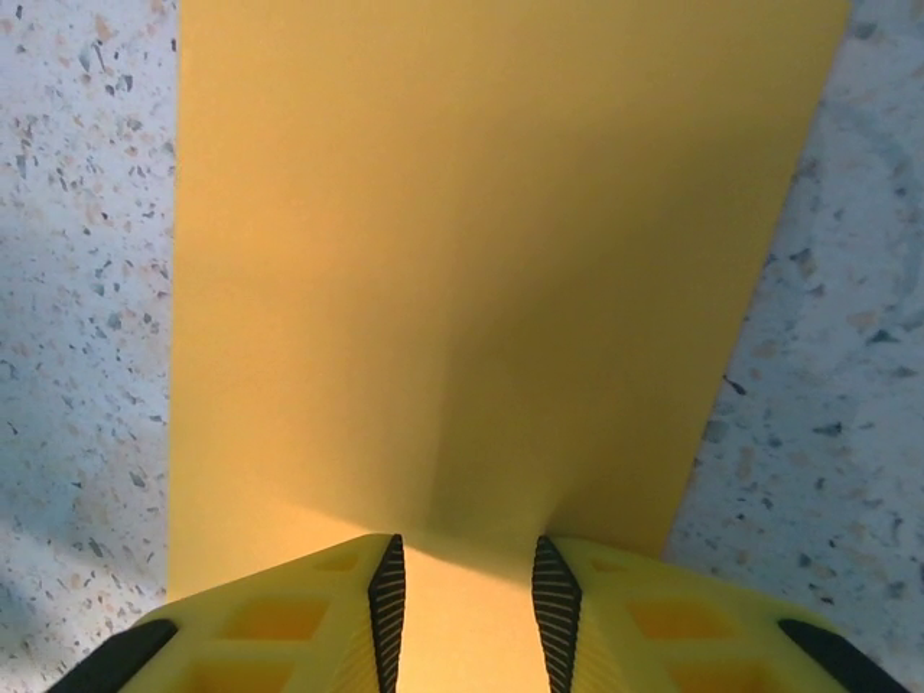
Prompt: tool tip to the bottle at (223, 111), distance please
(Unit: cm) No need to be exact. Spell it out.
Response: no bottle visible

Prompt: Across and up/down, how far is the sheet at (477, 217) from where the TCP is pointing in cm? No need to be exact. Spell it out.
Response: right: zero centimetres / up: five centimetres

